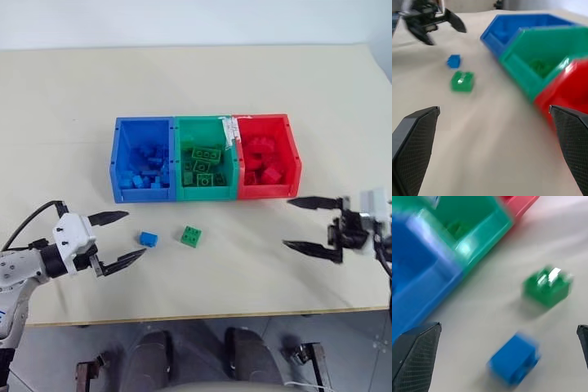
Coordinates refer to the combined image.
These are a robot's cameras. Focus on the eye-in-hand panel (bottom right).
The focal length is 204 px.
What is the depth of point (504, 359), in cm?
14.0
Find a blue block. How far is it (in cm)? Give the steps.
Pixel: (514, 359)
Edge pixels: (498, 378), (532, 340)
Size in the image = √((532 − 498)² + (378 − 340)²) = 51 px
Real size ≈ 3.6 cm
Distance from the camera = focal length × real size ÷ size in the image = 204 × 3.6 ÷ 51 = 14.4 cm
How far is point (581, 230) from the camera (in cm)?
27.9
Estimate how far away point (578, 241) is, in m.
0.262
